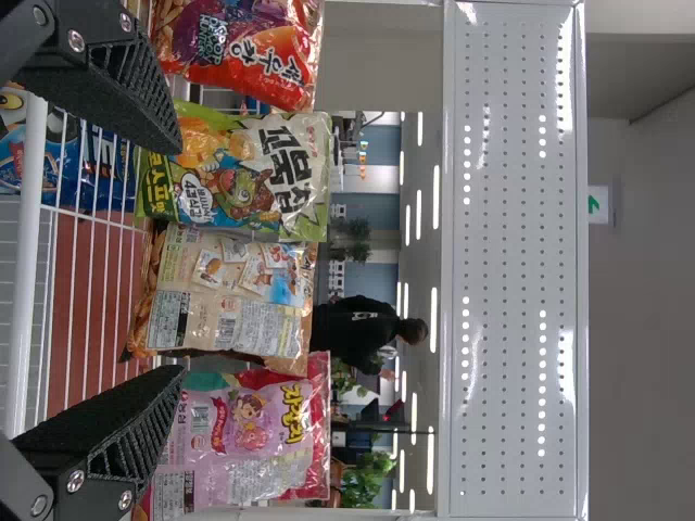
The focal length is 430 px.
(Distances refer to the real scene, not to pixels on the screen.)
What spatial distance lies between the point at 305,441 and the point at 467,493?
8.41 inches

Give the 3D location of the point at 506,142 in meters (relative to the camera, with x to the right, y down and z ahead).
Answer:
(0.197, -0.148, 0.544)

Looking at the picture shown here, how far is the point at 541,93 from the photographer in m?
0.55

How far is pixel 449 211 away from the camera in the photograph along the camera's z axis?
54.2cm

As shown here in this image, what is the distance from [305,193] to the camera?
0.52 m

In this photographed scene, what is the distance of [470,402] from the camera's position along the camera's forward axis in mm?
534

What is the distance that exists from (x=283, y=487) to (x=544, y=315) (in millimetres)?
381

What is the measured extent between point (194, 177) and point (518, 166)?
1.283 feet

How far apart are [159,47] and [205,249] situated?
0.23m

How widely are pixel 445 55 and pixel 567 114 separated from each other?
0.17 metres

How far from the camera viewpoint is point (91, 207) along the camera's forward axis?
484 millimetres

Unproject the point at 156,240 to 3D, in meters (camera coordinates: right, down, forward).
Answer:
(-0.214, -0.019, 0.467)

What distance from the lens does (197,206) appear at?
47.0cm

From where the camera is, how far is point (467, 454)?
532 millimetres

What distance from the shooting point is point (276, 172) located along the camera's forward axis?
499mm

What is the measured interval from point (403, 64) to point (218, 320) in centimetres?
171.5

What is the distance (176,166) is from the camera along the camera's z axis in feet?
1.47

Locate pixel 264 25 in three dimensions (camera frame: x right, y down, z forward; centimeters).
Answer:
(-10.3, -27.2, 49.6)
